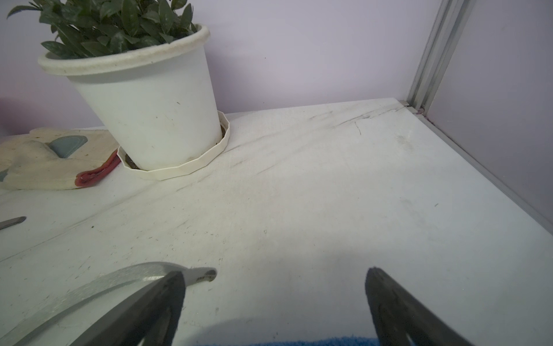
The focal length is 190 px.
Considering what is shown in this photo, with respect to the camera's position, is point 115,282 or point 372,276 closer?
point 372,276

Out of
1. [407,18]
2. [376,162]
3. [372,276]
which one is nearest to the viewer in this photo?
[372,276]

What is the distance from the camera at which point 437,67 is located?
355 millimetres

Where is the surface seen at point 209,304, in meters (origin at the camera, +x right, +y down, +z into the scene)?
(-0.054, 0.098, 0.157)

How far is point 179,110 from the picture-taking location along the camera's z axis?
0.214m

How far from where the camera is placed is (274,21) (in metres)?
0.314

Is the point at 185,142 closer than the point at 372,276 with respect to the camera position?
No

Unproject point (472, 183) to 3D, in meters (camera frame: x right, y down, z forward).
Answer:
(0.226, 0.011, 0.229)

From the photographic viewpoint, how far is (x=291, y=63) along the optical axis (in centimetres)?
35.6

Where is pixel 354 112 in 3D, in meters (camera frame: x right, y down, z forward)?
(0.142, -0.103, 0.354)

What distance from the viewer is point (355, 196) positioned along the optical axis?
225 millimetres

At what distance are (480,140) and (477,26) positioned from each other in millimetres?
158

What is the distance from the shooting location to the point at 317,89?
1.271 feet

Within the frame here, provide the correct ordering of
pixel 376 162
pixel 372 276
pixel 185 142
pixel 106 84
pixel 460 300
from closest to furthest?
pixel 372 276 < pixel 460 300 < pixel 106 84 < pixel 185 142 < pixel 376 162

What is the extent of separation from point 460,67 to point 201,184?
44.7cm

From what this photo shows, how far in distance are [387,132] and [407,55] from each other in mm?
170

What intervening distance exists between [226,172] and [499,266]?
282 millimetres

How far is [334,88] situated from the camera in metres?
0.389

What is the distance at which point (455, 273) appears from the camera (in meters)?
0.164

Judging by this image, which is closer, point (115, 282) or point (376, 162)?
point (115, 282)

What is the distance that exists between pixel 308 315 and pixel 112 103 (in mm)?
250

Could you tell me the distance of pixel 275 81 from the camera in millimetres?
374

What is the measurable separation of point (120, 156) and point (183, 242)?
0.173 meters
